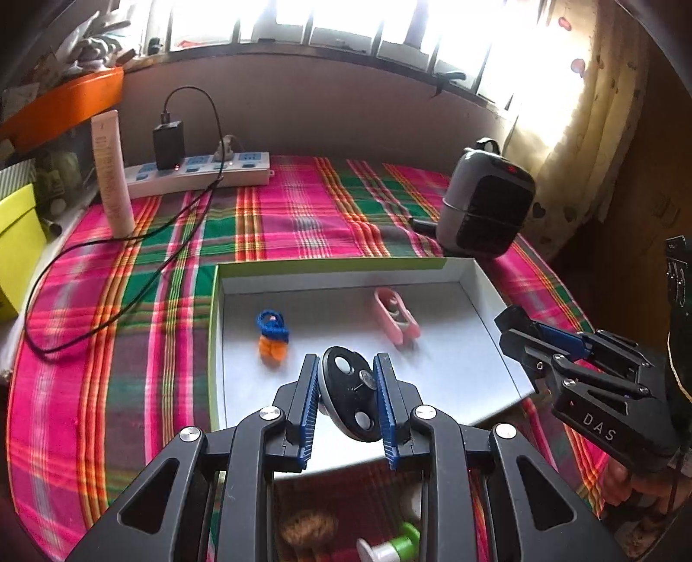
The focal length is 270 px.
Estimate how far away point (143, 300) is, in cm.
18.1
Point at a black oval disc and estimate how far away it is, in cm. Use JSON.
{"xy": [349, 399], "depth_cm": 10.3}
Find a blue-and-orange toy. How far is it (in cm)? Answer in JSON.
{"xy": [272, 335], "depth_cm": 16.9}
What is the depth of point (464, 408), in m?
0.179
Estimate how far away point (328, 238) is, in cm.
28.0
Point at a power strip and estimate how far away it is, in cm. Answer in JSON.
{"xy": [199, 174], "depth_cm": 29.3}
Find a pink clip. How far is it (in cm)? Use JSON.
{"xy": [396, 315], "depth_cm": 21.0}
